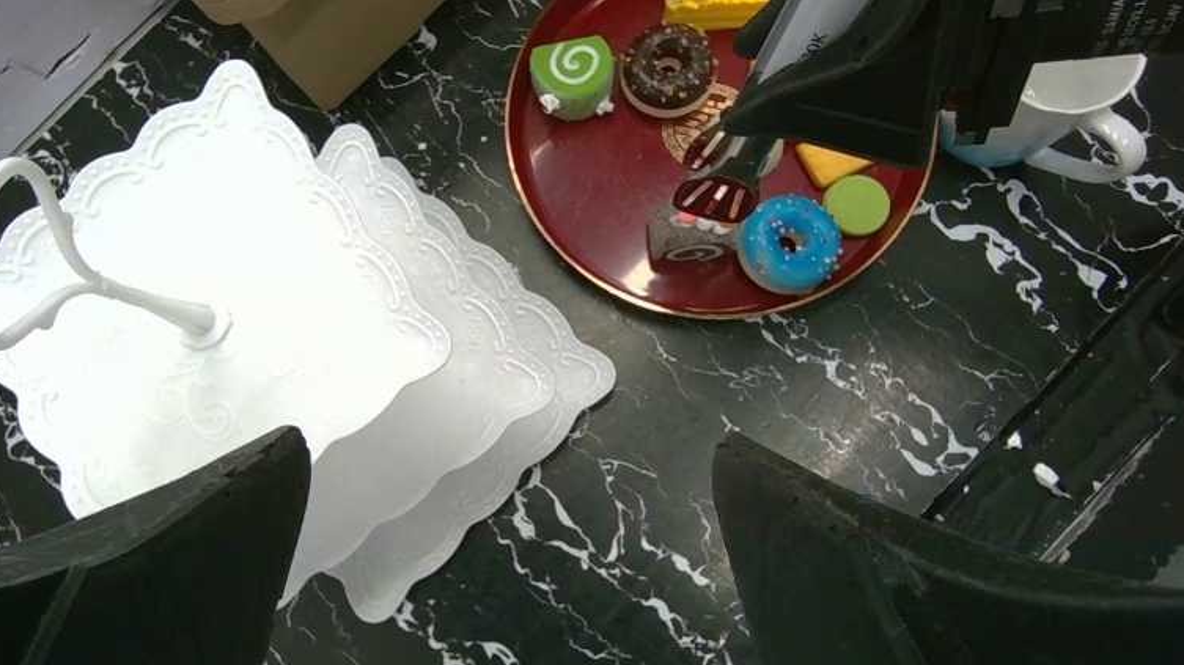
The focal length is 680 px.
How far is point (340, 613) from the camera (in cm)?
48.6
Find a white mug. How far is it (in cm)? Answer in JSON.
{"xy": [1074, 90], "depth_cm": 40.0}
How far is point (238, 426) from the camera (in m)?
0.247
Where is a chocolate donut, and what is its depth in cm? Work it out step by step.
Pixel: (667, 68)
Opposite edges: (621, 71), (716, 71)
Span in pixels = 716 − 621 = 95 px
True span ≈ 6.7 cm
Depth = focal length × true span ÷ span in pixels = 680 × 6.7 ÷ 95 = 48.0 cm
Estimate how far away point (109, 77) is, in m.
0.573
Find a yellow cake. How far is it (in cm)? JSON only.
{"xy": [700, 5], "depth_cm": 48.8}
